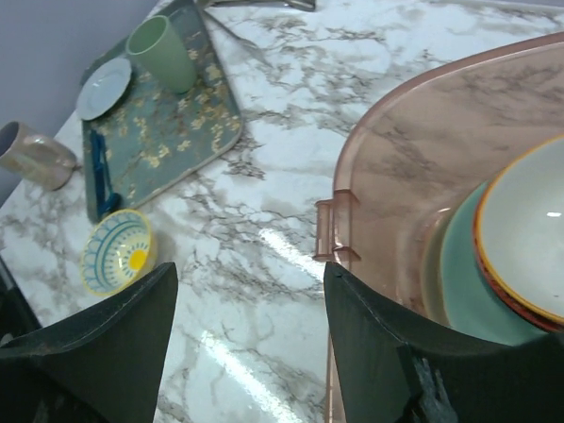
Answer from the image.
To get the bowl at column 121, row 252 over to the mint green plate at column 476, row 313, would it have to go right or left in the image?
right
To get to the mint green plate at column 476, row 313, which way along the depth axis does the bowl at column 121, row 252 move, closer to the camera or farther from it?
closer
